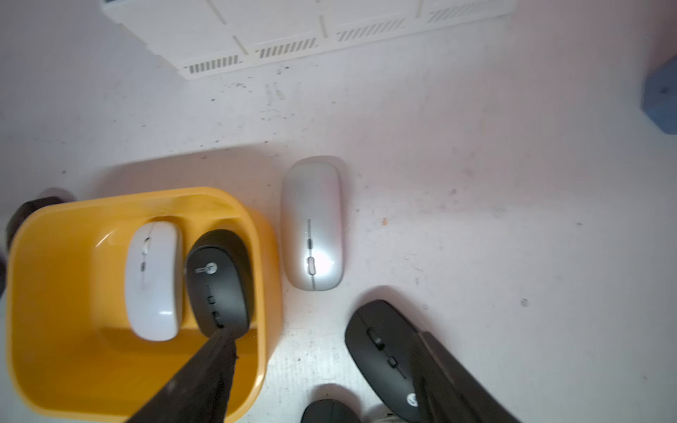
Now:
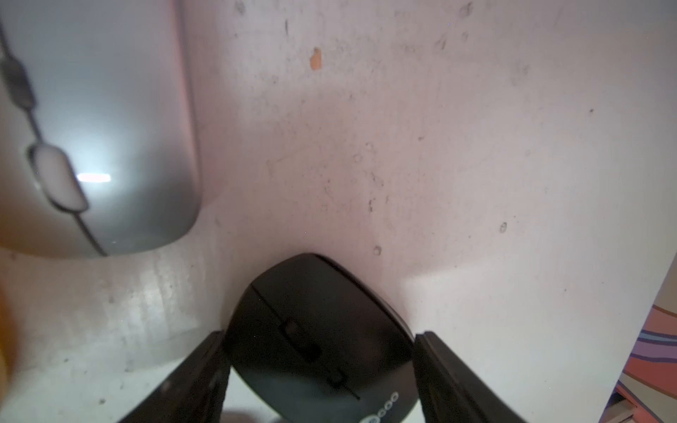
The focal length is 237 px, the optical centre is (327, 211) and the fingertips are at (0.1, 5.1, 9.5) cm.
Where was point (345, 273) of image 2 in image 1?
[394, 308]
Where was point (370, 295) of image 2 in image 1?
[404, 318]
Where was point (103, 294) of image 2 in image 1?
[307, 308]
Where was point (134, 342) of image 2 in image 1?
[314, 332]
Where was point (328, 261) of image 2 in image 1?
[388, 303]
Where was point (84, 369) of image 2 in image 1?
[296, 340]
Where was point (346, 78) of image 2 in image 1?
[398, 226]
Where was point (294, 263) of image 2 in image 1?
[374, 303]
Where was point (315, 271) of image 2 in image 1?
[382, 307]
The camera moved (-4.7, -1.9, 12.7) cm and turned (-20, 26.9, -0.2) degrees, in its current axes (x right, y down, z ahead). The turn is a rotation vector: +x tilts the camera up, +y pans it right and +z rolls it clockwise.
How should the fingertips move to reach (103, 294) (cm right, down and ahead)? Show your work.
Same point in image 1: (307, 308)
Lens distortion: small
With the camera's turn undone = (307, 308) rotated by (20, -26.9, 0.2) degrees = (186, 227)
Shift in x = 186 − 103 = 83 px
Pixels from centre = 186 − 327 = -141 px
Depth = (focal length × move right − pixels from centre × move ahead) / shift = (237 × (-4.7) − (-141) × 12.7) / 83 = (-1113.9 − (-1790.7)) / 83 = 676.8 / 83 = 8.2 cm
Right of the camera ≈ -7.8 cm
Down from the camera ≈ 2.7 cm
Offset = (right, down, depth) − fingertips = (-7.8, 2.7, 8.2) − (0.1, 5.1, 9.5) = (-7.9, -2.4, -1.3) cm
Between the fingers? no
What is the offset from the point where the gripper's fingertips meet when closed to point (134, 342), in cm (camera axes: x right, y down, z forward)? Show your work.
Same point in image 1: (314, 332)
Lens distortion: small, but non-square pixels can throw off triangulation
Depth ≈ 9.1 cm
Right of the camera ≈ -7.4 cm
Down from the camera ≈ 4.7 cm
Offset = (right, down, depth) − fingertips = (-7.4, 4.7, 9.1) − (0.1, 5.1, 9.5) = (-7.5, -0.4, -0.4) cm
Between the fingers? no
